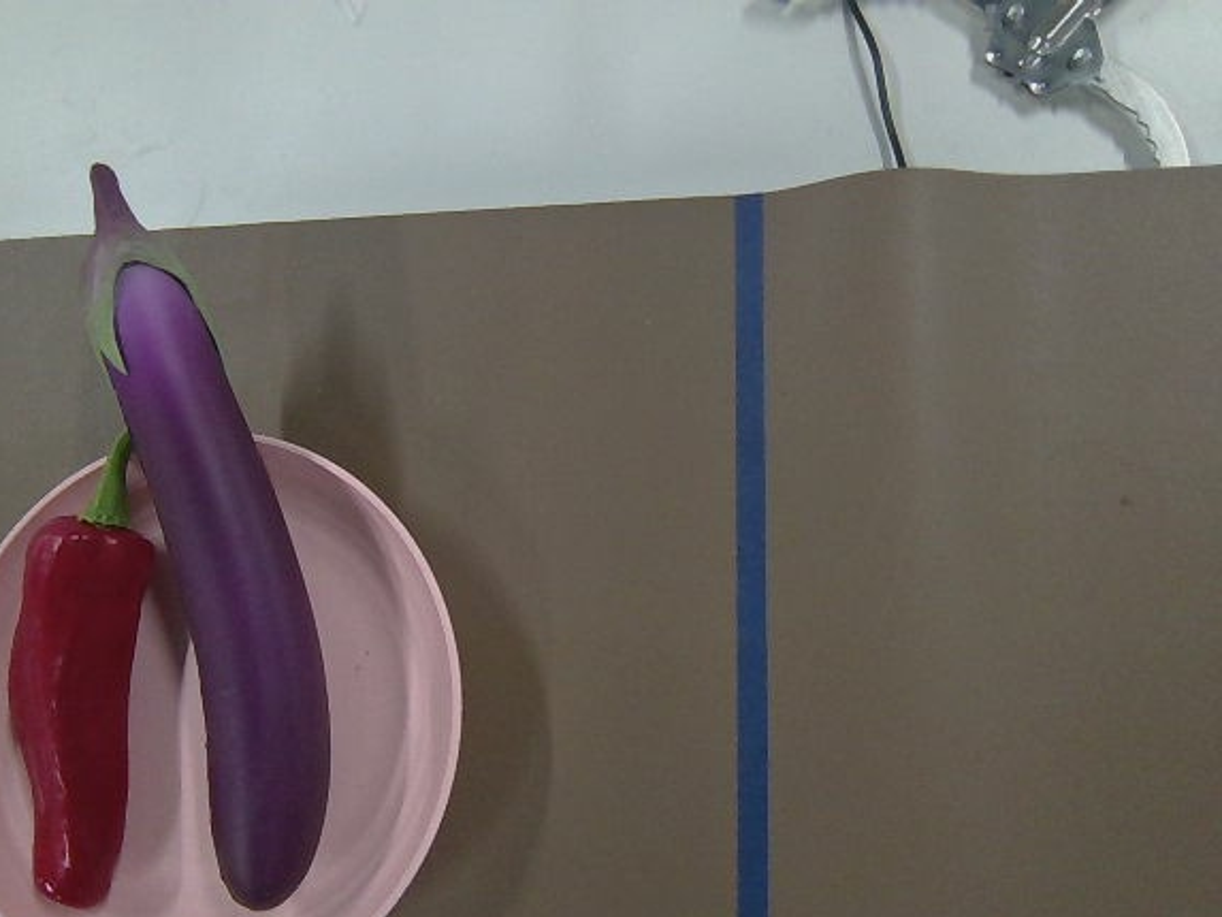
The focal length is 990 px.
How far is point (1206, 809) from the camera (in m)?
0.307
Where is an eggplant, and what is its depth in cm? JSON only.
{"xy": [237, 574], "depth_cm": 30.2}
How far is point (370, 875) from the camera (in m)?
0.338
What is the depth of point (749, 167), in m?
0.468
